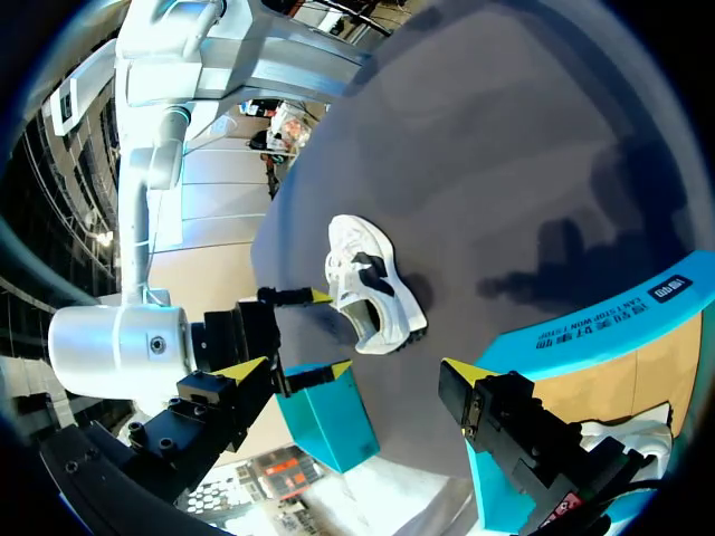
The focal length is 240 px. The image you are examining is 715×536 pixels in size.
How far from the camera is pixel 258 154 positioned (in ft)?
8.836

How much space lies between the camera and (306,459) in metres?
3.292

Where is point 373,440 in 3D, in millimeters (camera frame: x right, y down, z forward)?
(51, 471, 545)

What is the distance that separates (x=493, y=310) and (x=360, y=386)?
0.413 meters

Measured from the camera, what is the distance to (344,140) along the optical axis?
50.2 centimetres

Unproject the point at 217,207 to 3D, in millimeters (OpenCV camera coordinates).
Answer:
(-1536, -739, 2232)

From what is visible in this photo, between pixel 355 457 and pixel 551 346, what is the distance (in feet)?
1.873

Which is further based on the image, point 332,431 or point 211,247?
point 211,247

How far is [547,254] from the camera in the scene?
0.227 metres

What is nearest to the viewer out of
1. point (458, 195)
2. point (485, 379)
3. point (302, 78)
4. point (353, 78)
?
point (485, 379)

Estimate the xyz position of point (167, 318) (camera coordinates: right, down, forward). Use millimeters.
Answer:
(-178, 43, 168)

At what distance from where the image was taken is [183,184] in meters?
1.990

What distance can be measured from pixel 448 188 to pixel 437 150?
69 millimetres

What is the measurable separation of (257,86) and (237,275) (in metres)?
1.933

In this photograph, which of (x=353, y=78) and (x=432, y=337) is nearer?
(x=432, y=337)

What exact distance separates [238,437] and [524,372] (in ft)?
0.687

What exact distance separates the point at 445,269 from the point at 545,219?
0.586 feet

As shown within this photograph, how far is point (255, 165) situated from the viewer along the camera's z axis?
2.638 metres

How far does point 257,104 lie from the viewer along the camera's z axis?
1.971 m

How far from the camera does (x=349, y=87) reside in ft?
1.510

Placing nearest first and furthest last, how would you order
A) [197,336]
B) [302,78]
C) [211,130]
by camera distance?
[197,336]
[302,78]
[211,130]

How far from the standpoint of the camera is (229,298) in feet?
6.938

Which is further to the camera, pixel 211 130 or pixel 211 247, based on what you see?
pixel 211 130
